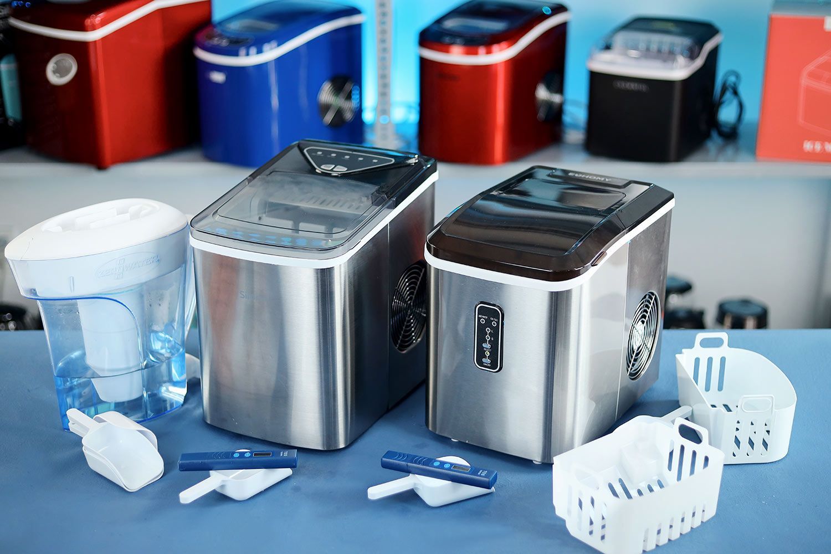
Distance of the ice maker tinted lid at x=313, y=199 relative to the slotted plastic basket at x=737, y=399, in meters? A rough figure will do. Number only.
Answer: 0.66
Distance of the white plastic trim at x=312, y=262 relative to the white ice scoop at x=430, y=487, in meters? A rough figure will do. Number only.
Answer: 0.33
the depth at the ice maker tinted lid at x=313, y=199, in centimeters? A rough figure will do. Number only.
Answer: 201
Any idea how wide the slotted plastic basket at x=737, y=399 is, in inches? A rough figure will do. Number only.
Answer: 5
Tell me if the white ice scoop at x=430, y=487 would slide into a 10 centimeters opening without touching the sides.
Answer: Yes
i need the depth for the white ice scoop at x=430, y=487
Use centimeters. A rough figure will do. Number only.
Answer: 188
